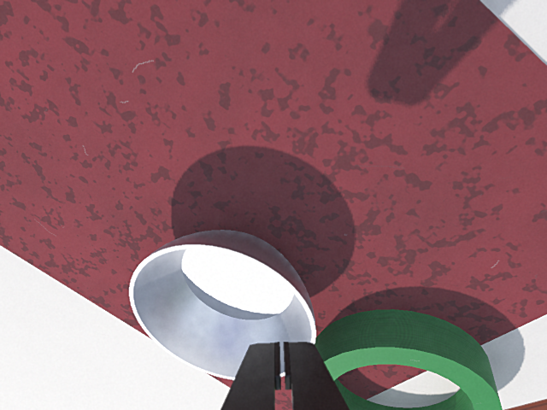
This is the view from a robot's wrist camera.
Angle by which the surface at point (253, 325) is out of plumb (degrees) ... 36
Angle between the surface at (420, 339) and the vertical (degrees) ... 0
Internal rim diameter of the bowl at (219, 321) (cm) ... 9
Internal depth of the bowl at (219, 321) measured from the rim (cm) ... 3
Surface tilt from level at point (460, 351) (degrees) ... 90
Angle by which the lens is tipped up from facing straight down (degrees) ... 35
